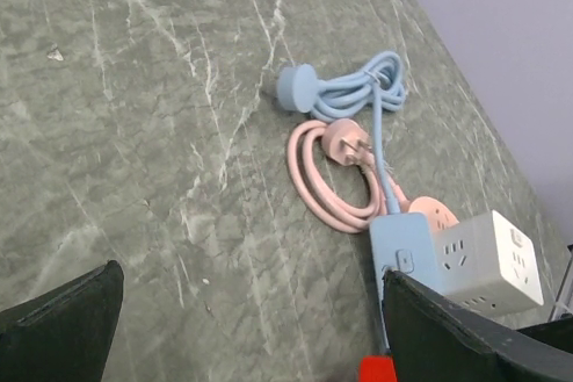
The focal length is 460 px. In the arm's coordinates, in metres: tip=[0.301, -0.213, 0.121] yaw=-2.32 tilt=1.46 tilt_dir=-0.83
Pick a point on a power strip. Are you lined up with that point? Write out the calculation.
Power strip: pixel (487, 266)
Spot straight below the gripper: (129, 350)
Gap right in the picture ≈ 0.188 m
Gap up in the picture ≈ 0.066 m
Picture right, in the arm's axes = (cos(yaw), sin(yaw)) = (cos(-2.32), sin(-2.32)) = (-0.681, -0.732)
Picture up, in the arm's axes = (-sin(yaw), cos(yaw)) = (0.732, -0.681)
Move = gap right × picture right + gap up × picture up = 0.188 × (-0.681, -0.732) + 0.066 × (0.732, -0.681) = (-0.080, -0.183) m
Target = tip + move = (0.301, -0.213) + (-0.080, -0.183) = (0.221, -0.396) m
Distance to move = √((-0.080)² + (-0.183)²) = 0.200 m
Lined up (within 0.02 m)? 0.200 ≥ 0.02, so no
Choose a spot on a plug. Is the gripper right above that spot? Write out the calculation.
Plug: pixel (297, 87)
Spot straight below the gripper: (129, 350)
Gap right in the picture ≈ 0.083 m
Gap up in the picture ≈ 0.210 m
Picture right, in the arm's axes = (cos(yaw), sin(yaw)) = (cos(-2.32), sin(-2.32)) = (-0.681, -0.732)
Picture up, in the arm's axes = (-sin(yaw), cos(yaw)) = (0.732, -0.681)
Move = gap right × picture right + gap up × picture up = 0.083 × (-0.681, -0.732) + 0.210 × (0.732, -0.681) = (0.097, -0.204) m
Target = tip + move = (0.301, -0.213) + (0.097, -0.204) = (0.398, -0.417) m
Distance to move = √(0.097² + (-0.204)²) = 0.226 m
Lined up (within 0.02 m)? 0.226 ≥ 0.02, so no
